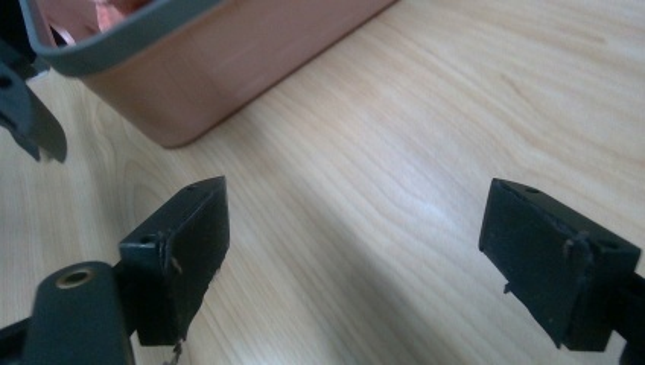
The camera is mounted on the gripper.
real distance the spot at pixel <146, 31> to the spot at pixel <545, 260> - 19.7 centimetres
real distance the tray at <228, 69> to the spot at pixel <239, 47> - 1.6 centimetres
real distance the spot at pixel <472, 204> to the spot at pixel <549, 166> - 4.4 centimetres
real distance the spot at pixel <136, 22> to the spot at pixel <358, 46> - 15.1 centimetres
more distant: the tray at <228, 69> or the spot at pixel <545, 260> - The tray at <228, 69>
